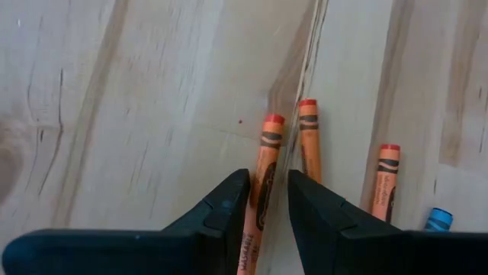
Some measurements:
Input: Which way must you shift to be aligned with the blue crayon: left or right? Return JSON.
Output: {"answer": "right"}
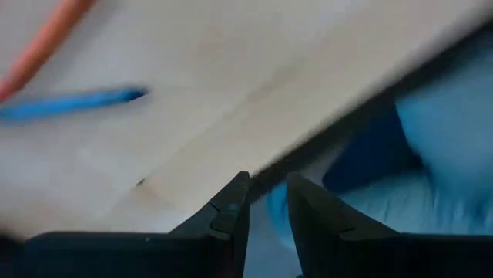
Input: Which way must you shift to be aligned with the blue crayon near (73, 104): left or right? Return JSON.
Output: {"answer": "left"}
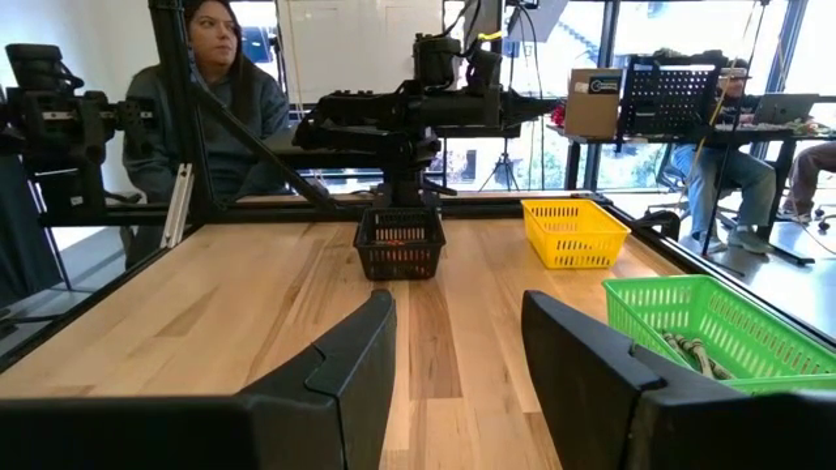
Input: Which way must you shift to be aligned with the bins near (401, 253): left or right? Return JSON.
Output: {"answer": "left"}
